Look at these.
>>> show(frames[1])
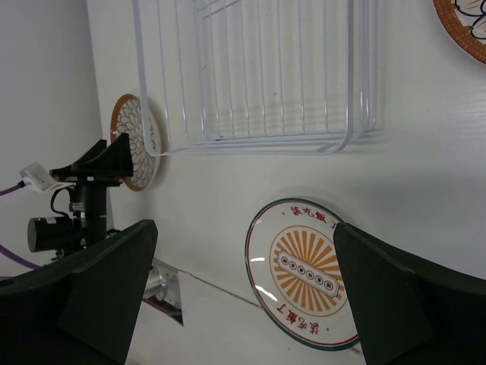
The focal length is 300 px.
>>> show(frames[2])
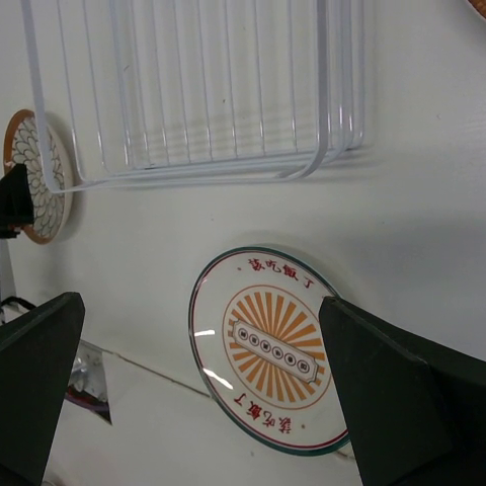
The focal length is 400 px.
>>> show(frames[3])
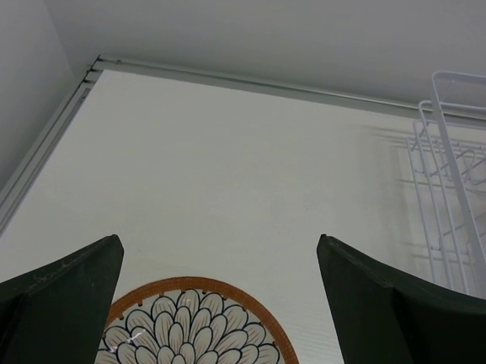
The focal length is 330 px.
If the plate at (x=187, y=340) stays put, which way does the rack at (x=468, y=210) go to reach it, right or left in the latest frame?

left

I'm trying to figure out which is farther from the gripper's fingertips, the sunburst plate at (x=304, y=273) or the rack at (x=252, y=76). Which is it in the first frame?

rack

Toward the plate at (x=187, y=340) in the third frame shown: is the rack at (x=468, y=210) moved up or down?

down

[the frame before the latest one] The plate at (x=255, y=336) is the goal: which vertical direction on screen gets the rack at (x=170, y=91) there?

down

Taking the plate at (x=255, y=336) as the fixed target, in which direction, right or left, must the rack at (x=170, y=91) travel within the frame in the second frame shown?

right

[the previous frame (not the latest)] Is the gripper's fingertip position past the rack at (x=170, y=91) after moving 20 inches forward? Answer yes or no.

yes

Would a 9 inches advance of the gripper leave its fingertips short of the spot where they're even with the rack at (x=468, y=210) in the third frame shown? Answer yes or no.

no

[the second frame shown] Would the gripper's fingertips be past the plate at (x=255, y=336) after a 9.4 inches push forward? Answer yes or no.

yes

